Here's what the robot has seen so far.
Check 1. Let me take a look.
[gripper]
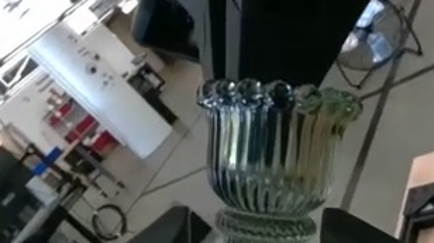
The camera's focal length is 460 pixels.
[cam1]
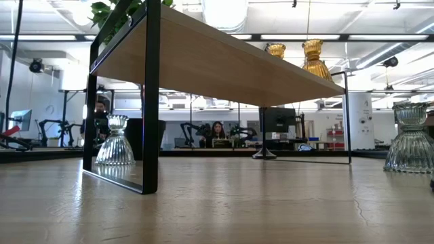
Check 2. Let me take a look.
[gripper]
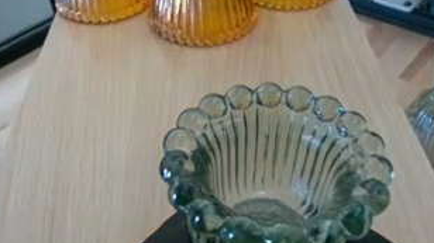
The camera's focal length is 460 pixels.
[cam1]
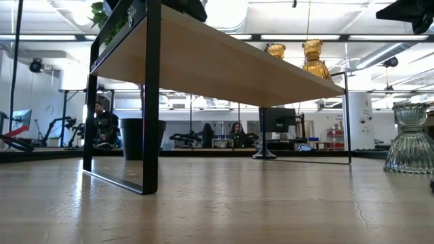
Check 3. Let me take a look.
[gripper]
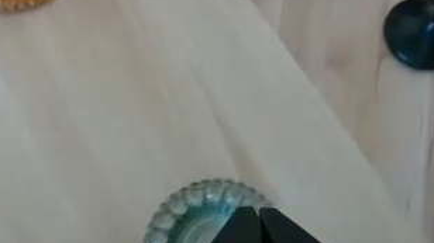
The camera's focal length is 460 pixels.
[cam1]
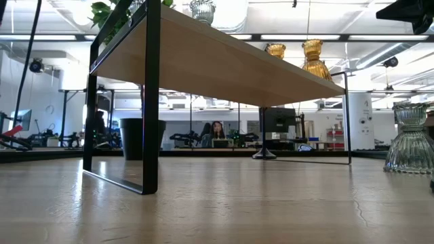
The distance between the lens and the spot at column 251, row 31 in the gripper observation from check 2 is 29 centimeters.
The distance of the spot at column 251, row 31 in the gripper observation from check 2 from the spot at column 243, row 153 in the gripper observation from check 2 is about 20 centimeters.
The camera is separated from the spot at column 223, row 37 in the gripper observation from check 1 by 13 centimeters.
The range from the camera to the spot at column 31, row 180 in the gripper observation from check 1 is 323 centimeters.
